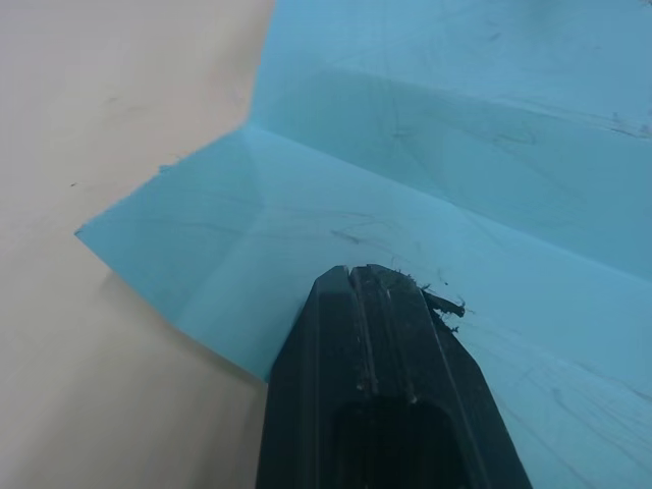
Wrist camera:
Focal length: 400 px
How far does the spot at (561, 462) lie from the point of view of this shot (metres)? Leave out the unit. 0.076
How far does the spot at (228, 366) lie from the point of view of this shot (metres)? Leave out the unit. 0.087
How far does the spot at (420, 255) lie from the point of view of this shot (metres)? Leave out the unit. 0.108
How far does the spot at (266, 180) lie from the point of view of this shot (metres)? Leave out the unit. 0.123
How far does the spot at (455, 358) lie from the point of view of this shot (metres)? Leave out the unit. 0.065
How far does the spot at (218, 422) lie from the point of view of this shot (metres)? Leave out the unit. 0.084
